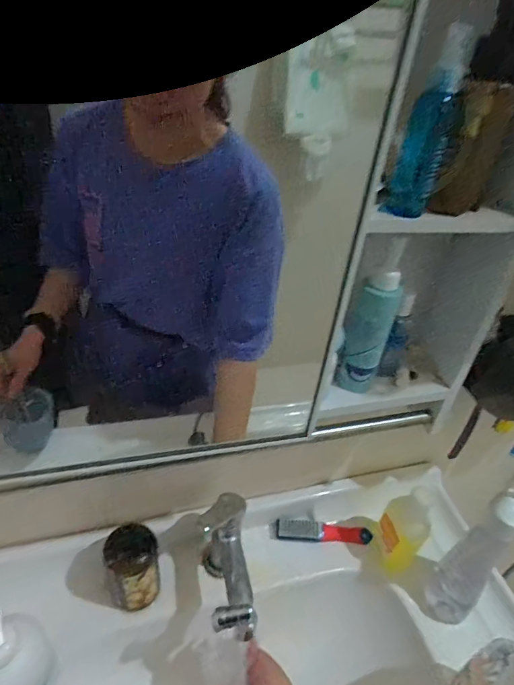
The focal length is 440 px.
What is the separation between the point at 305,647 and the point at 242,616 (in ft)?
0.789

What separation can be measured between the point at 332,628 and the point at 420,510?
22.1cm

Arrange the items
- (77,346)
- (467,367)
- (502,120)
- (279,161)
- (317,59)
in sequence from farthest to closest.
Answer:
(279,161) → (317,59) → (77,346) → (467,367) → (502,120)

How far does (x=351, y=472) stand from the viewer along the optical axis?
2.392 ft

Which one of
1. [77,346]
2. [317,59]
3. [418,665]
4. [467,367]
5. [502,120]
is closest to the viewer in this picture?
[502,120]

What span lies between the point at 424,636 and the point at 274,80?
1520 millimetres

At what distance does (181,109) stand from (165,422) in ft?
1.735

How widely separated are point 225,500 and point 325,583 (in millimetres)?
227

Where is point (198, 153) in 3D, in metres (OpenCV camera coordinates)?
(-0.097, -0.312, 0.721)

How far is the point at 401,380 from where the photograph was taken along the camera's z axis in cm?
52.0

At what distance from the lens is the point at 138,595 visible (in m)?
0.547

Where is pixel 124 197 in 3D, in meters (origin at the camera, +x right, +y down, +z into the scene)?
(-0.236, -0.257, 0.777)

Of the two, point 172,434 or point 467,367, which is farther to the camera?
point 172,434

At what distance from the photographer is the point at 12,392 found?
734 mm

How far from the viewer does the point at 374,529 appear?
0.705 m

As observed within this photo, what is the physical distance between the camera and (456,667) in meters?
0.575

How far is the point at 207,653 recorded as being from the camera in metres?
0.587

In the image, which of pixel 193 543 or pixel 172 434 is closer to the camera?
pixel 193 543

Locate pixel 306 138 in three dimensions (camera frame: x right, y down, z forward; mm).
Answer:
(161, -662, 1425)

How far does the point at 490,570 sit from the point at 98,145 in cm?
92.5

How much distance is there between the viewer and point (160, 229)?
78.3 centimetres

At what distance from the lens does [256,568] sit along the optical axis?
0.679m

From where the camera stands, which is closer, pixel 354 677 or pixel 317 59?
pixel 354 677
